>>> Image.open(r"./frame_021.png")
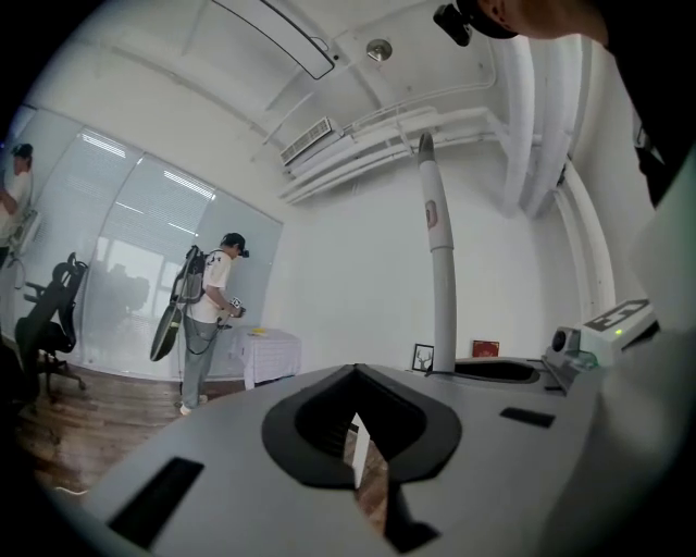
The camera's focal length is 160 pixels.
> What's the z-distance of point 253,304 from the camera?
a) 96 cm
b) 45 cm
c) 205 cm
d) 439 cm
c)
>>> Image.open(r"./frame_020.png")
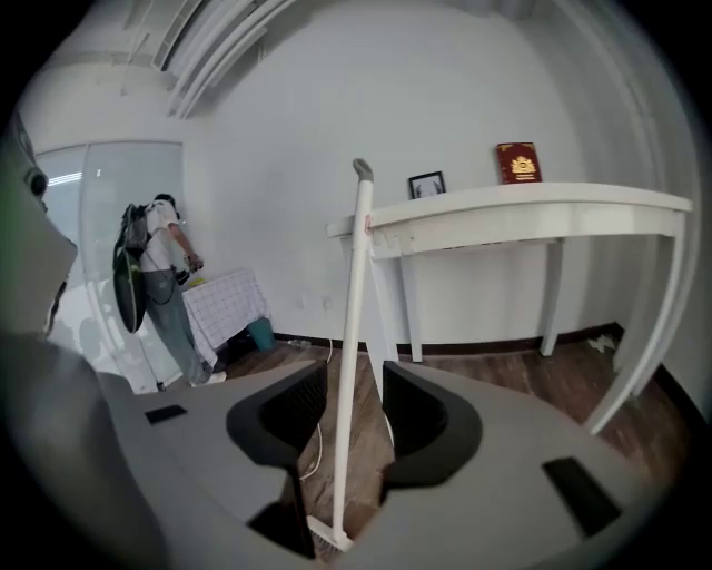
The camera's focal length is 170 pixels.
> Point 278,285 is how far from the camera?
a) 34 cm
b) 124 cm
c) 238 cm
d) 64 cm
b)
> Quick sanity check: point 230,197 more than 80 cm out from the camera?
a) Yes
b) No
a)
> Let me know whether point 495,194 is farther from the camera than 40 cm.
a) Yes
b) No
b)
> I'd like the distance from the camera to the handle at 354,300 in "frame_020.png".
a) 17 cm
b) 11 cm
a)
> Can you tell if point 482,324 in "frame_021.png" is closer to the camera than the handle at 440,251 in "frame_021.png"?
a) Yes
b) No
b)
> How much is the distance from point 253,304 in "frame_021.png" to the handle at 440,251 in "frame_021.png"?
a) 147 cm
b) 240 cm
b)
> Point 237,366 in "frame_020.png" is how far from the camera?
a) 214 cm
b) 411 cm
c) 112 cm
c)
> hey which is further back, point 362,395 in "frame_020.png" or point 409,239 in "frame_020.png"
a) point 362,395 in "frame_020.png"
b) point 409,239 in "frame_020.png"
a)
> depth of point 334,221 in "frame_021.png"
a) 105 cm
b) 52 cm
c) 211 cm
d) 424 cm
c)
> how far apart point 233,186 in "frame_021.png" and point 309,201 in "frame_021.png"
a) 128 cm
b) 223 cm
a)
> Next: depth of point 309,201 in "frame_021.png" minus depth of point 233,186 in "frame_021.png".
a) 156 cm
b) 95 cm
b)
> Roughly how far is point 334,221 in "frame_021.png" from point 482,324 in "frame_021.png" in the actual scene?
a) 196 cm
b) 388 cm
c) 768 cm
a)
